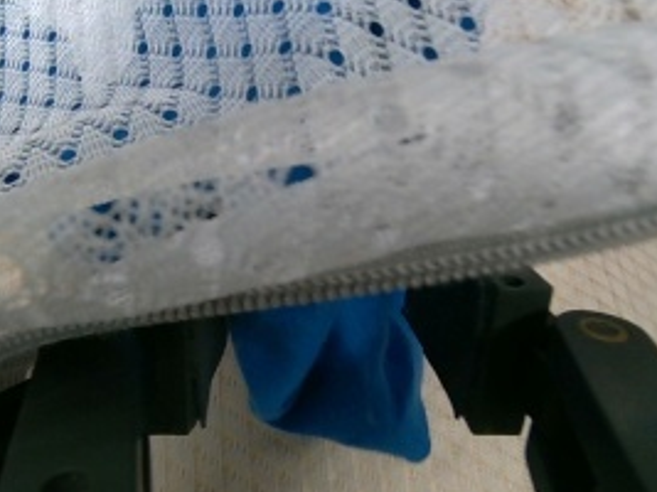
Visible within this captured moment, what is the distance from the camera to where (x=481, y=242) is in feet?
0.232

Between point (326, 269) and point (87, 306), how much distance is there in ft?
0.110

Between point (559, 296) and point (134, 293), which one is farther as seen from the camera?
point (559, 296)

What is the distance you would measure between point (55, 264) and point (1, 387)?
0.061 ft

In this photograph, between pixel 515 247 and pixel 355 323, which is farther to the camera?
pixel 355 323

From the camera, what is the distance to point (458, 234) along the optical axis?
0.231 ft

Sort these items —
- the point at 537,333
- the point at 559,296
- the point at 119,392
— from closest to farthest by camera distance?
the point at 119,392
the point at 537,333
the point at 559,296

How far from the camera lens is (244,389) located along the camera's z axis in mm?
130

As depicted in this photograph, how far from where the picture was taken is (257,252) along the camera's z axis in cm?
7.0

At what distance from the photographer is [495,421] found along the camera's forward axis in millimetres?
87

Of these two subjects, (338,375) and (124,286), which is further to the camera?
(338,375)

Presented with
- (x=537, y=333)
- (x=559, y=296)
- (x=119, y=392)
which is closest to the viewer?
(x=119, y=392)

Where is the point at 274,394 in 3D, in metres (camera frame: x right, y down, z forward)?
(-0.010, 0.026, 0.094)

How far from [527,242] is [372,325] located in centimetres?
3.6

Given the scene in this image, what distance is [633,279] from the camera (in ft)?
0.578

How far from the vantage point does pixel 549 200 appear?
7.0 centimetres

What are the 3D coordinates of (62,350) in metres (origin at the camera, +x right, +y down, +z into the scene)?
(-0.036, 0.014, 0.069)

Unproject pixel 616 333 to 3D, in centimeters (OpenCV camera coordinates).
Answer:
(4.1, 1.2, 7.9)

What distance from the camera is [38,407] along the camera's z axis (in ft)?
0.193

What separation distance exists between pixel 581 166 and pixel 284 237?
0.039m

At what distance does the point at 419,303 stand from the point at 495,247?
3.0 cm

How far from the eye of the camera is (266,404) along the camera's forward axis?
0.311 ft
